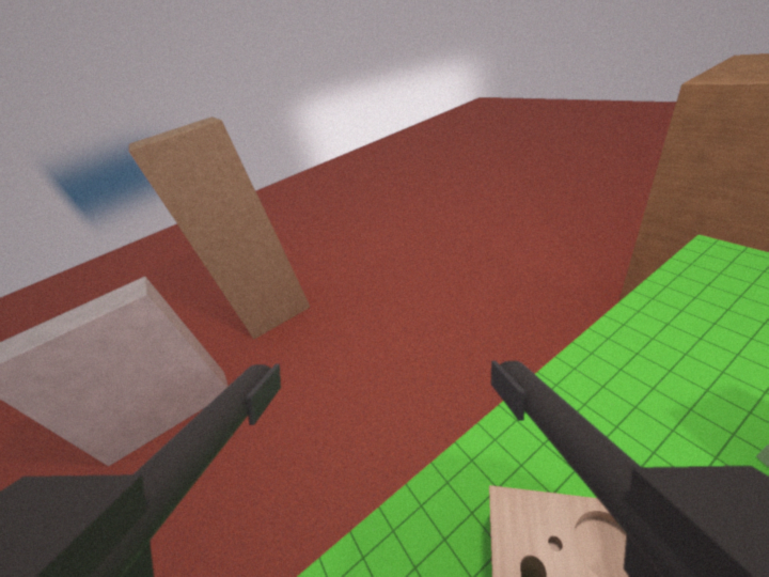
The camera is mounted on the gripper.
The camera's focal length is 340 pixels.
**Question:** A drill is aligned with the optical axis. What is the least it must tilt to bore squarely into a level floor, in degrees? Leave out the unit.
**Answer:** 52

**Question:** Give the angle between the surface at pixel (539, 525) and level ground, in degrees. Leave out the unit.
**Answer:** 0

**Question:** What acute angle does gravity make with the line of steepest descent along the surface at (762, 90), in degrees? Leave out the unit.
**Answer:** 0

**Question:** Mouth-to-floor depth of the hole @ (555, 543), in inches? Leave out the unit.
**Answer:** 0.5

